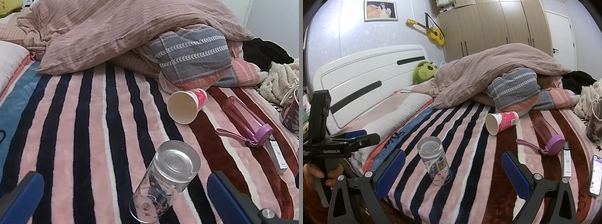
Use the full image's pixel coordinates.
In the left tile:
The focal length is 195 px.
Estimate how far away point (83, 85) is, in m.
0.564
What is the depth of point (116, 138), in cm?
40.6
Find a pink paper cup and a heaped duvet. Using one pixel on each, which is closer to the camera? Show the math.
Pink paper cup: pixel (186, 106), depth ~ 45.3 cm
Heaped duvet: pixel (126, 25), depth ~ 58.5 cm
Comparison: 45.3 < 58.5
Closer to the camera: pink paper cup
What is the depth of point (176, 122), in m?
0.479
